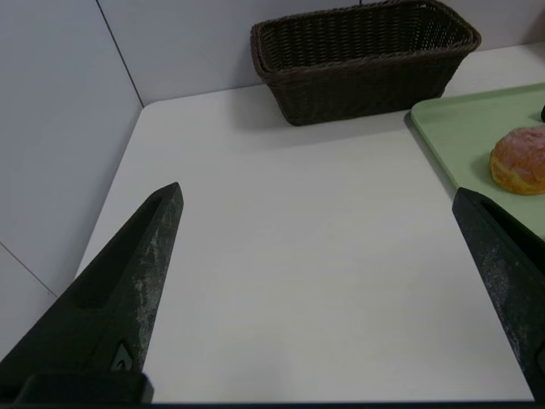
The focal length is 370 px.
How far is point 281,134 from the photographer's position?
1.739 feet

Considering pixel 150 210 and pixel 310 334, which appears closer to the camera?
pixel 150 210

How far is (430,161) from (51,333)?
0.45 meters

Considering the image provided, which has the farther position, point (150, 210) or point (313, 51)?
point (313, 51)

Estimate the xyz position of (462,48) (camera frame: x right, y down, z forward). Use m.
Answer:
(0.233, -0.192, 0.435)

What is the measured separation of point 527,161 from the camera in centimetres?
35.3

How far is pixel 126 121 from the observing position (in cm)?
60.8

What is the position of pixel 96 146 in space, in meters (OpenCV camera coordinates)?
(-0.237, -0.078, 0.504)

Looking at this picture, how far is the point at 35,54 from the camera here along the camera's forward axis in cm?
40.3

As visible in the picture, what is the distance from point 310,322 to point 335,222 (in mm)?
120

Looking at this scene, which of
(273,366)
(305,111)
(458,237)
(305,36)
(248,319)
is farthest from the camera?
(305,36)

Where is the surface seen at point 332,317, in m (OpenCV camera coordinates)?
(0.053, 0.098, 0.315)

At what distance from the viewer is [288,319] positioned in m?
0.32

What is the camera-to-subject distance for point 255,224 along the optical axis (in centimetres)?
41.0

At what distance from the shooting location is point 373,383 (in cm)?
27.0

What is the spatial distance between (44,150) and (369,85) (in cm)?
39.2

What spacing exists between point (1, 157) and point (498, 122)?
564mm

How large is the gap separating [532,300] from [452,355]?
0.760 feet

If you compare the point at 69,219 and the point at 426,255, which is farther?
the point at 69,219

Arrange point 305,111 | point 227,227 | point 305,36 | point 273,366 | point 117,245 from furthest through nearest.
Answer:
point 305,36 → point 305,111 → point 227,227 → point 273,366 → point 117,245

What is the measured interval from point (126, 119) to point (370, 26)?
0.42 meters

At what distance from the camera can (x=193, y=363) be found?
306 millimetres

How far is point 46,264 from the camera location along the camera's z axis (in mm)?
376
